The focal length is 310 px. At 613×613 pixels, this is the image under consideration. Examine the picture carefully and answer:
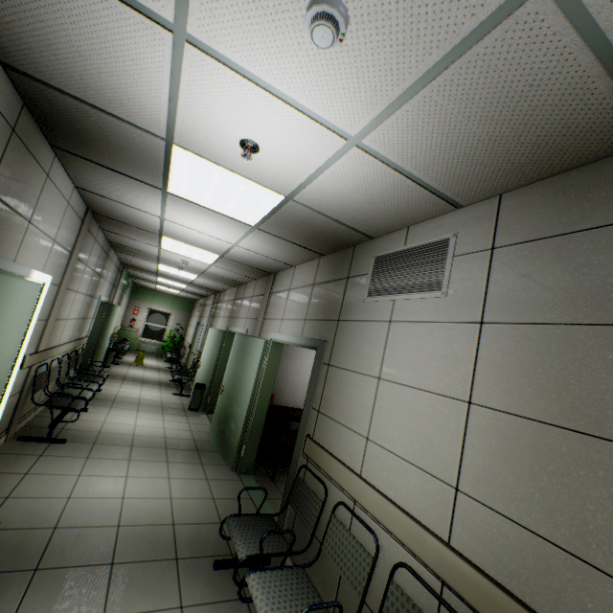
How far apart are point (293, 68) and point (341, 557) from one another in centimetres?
301

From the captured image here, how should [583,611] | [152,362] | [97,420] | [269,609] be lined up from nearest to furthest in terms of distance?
[583,611], [269,609], [97,420], [152,362]

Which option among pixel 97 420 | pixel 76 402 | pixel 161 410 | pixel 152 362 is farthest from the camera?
pixel 152 362

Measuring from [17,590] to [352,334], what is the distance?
121 inches

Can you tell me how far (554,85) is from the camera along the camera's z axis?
1246mm

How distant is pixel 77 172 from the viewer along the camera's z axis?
3264 millimetres

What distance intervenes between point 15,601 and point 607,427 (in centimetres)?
355

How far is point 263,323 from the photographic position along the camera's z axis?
5520mm

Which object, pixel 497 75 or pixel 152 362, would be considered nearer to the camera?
pixel 497 75

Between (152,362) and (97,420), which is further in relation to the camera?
(152,362)

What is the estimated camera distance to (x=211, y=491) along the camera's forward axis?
395 centimetres

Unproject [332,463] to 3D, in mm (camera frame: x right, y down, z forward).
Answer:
(231, 1373, 2688)

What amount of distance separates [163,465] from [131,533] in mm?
1533

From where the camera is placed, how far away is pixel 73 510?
3004 mm

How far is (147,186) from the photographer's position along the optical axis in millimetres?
3180

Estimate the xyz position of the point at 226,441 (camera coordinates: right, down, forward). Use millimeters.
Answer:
(-1322, 2224, 5066)

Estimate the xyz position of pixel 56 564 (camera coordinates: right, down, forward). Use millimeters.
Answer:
(-1921, 1987, 2359)

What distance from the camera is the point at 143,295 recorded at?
50.7 ft

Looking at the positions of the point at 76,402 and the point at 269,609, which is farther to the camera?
the point at 76,402

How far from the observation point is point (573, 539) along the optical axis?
127cm

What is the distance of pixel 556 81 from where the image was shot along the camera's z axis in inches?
48.4

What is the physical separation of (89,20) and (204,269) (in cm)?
572

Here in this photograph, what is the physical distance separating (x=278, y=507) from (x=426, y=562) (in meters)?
2.72
